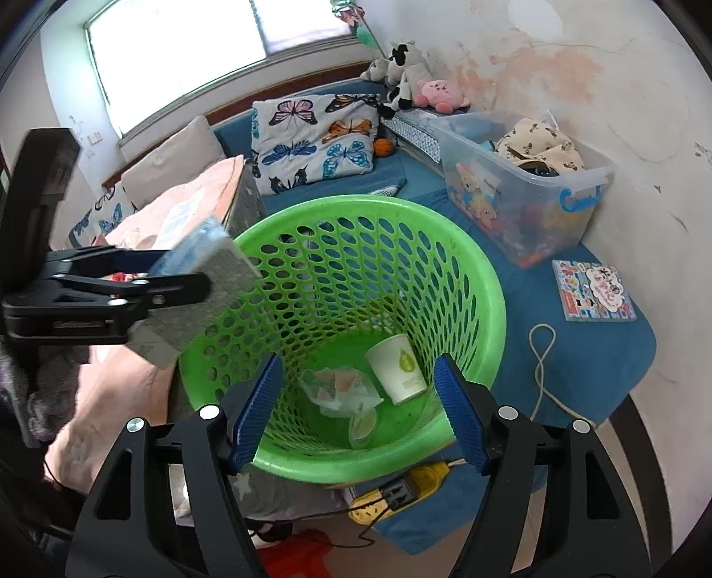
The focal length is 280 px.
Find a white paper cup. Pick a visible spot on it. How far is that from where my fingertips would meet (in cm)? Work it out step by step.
Where the fingertips would meet: at (360, 361), depth: about 12.9 cm
White paper cup: at (396, 369), depth: about 34.6 cm
Forward = object depth - fingertip depth = 34.6 - 12.9 = 21.7 cm
Right of the fingertips: about 4.9 cm
Down from the fingertips: about 7.3 cm
Straight-line distance = sqrt(forward^2 + right^2 + down^2) = sqrt(21.7^2 + 4.9^2 + 7.3^2) = 23.4 cm
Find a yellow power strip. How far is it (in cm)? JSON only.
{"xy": [366, 511], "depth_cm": 27.3}
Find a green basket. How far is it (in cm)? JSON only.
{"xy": [481, 276], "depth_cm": 19.7}
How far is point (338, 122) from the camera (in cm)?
103.7
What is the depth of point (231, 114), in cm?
119.6
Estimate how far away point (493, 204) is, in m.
0.54
